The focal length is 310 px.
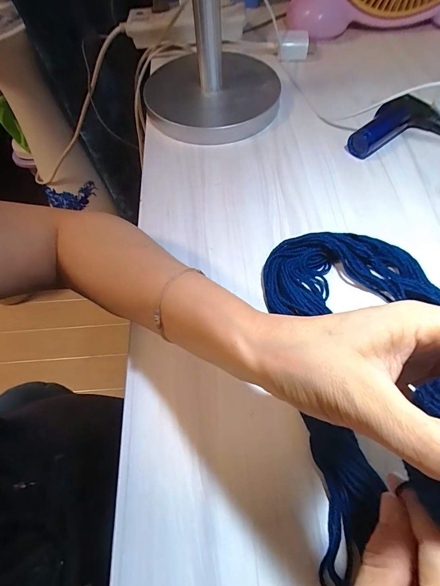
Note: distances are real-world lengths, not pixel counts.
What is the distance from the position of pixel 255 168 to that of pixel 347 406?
295mm

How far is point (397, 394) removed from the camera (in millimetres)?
118

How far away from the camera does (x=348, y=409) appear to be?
0.12 m

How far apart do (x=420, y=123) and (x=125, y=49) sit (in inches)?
18.50

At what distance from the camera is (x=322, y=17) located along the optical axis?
0.48m

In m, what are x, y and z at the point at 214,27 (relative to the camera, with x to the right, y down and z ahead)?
(-0.006, -0.308, 0.360)

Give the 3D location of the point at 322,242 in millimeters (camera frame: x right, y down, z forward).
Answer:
(91, -45, 275)

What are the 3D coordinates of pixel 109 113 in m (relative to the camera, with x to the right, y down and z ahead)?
(-0.224, -0.364, 0.635)

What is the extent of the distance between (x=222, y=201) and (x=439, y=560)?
30.2 centimetres

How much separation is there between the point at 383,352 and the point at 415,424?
3.1 centimetres

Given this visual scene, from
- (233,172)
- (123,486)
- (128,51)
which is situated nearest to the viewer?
(123,486)

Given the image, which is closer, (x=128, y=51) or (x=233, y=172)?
(x=233, y=172)

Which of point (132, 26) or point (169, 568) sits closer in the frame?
point (169, 568)

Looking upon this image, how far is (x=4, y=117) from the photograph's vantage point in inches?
37.08

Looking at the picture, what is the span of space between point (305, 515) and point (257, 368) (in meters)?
0.12

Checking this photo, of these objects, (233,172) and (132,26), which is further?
(132,26)

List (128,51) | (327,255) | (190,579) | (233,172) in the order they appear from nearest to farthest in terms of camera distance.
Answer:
(190,579) → (327,255) → (233,172) → (128,51)

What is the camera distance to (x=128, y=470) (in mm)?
215

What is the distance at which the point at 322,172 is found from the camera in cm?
35.4

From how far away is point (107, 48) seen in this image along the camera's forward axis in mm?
527

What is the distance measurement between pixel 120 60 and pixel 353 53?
1.267 ft

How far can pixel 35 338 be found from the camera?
1.16 m

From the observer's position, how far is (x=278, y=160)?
364 millimetres
